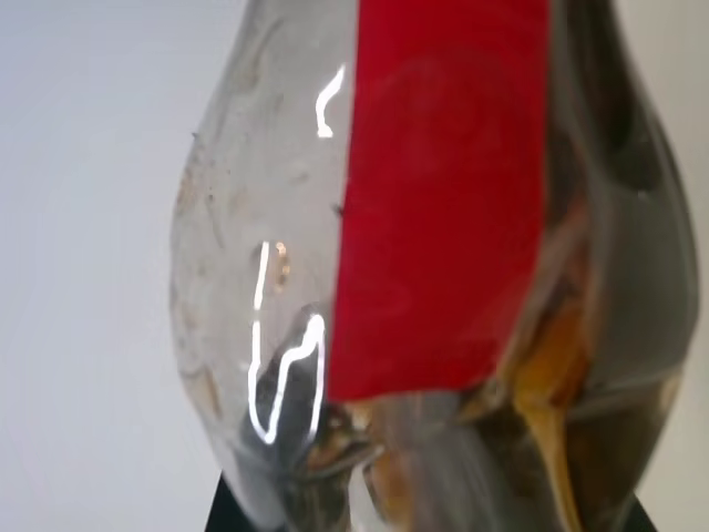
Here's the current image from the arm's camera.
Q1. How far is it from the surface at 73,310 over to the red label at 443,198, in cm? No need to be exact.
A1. 30 centimeters.

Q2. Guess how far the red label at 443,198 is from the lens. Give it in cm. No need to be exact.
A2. 17 centimeters.

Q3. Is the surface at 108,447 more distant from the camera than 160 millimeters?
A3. Yes.

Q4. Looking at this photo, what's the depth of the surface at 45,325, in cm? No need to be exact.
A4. 32 centimeters.

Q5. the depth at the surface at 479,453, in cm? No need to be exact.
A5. 6 centimeters.

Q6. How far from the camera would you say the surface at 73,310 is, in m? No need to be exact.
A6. 0.32 meters.

